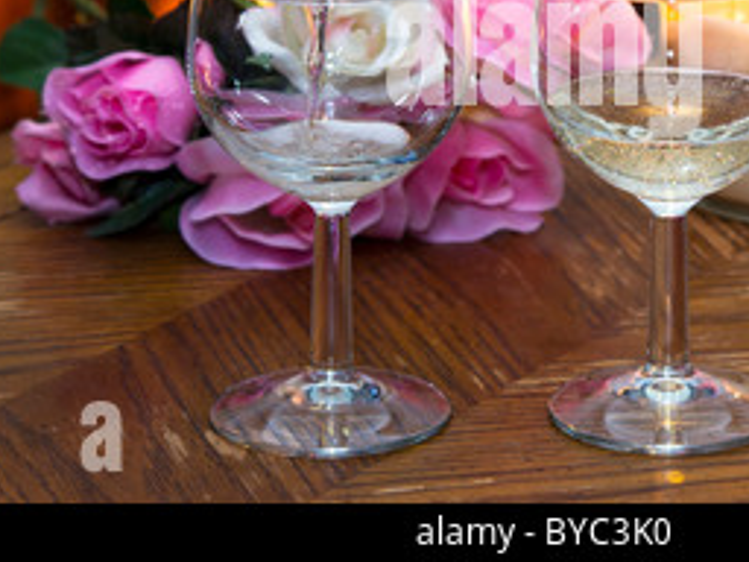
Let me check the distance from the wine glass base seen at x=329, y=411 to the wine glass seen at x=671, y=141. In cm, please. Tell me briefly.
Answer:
My estimate is 13.0 cm.
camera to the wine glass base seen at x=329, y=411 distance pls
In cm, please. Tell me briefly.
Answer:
I'd say 93.5 cm.
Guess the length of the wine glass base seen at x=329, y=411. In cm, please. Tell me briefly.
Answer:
My estimate is 7.1 cm.
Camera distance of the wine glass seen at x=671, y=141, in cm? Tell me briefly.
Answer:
Roughly 91.6 cm.
